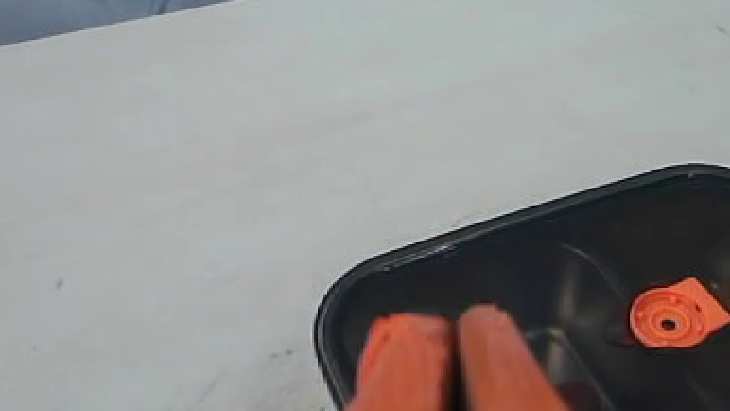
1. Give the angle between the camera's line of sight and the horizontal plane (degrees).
42 deg.
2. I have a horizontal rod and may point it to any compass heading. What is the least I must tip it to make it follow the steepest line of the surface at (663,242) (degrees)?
56 deg.
